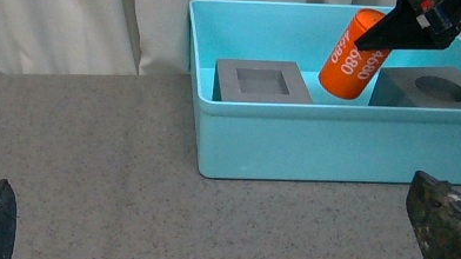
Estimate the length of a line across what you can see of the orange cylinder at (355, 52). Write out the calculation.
Real span ~ 4.9 cm
Opposite edges: (338, 41), (379, 68)
Span in pixels = sqrt((379 - 338)**2 + (68 - 41)**2) = 49 px
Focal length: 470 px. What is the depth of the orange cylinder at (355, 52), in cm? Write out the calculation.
Distance = focal length * real span / span in pixels = 470 * 4.9 / 49 = 47.0 cm
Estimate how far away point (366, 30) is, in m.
0.451
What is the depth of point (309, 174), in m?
0.475
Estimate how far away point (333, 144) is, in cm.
44.6
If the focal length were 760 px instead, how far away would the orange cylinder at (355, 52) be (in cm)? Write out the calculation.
Distance = focal length * real span / span in pixels = 760 * 4.9 / 49 = 76.0 cm
